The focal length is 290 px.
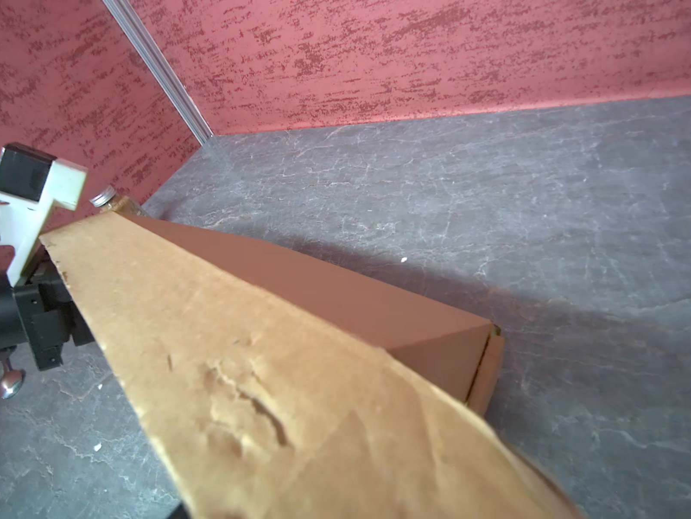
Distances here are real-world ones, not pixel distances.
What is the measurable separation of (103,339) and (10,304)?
0.199 m

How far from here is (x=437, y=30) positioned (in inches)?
16.77

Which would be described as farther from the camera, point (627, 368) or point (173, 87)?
point (173, 87)

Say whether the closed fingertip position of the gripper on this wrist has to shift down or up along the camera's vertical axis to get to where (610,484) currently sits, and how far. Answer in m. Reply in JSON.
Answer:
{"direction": "down", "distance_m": 0.082}

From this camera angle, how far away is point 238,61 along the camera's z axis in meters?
0.606

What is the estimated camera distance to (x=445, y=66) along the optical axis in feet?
1.499

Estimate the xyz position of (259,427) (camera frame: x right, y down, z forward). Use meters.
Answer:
(-0.019, 0.035, 0.064)

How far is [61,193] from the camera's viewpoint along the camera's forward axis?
19.8cm

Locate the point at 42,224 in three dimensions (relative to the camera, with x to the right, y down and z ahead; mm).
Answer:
(-221, -24, 195)

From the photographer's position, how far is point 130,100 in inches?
26.18

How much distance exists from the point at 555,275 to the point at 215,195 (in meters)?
0.566

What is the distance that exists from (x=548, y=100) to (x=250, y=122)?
62.7 centimetres

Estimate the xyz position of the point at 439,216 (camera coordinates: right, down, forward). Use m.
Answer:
(0.114, -0.049, 0.365)

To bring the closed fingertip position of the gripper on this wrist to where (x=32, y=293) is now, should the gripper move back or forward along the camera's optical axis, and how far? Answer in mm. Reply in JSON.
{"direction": "forward", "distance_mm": 90}

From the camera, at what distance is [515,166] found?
37.5cm

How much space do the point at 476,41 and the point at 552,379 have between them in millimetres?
416

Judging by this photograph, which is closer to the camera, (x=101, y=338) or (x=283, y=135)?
(x=101, y=338)

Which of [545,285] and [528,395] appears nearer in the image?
[528,395]

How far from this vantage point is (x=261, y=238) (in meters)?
0.447

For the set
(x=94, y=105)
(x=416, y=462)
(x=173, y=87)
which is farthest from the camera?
(x=173, y=87)

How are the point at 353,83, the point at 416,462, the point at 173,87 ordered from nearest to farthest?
the point at 416,462
the point at 353,83
the point at 173,87

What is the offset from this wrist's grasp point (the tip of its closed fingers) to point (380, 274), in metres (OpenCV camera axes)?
(0.047, -0.033, 0.245)

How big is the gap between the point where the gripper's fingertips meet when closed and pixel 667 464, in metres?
0.235

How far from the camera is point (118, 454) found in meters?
0.302

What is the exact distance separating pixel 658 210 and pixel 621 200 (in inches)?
1.06

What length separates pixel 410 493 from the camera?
0.056m

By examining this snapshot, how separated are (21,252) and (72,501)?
26.0cm
